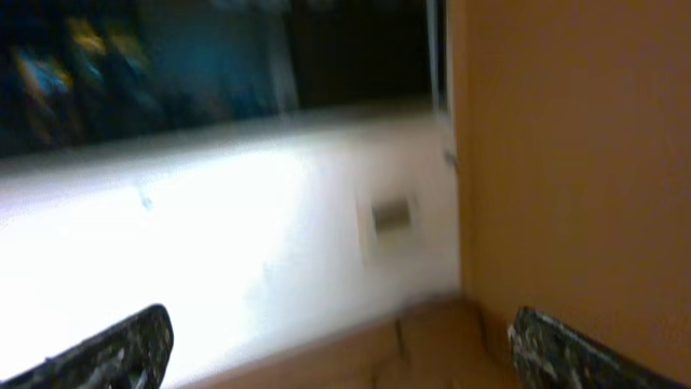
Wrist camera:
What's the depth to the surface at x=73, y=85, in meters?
Roughly 0.48 m
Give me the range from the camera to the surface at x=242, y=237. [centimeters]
Roughly 58 cm
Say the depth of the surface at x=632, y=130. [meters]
Roughly 0.43 m
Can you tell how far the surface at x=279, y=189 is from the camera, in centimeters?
Roughly 59 cm
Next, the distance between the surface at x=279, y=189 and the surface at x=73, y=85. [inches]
Roughly 13 in
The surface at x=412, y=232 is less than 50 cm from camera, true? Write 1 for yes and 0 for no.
0
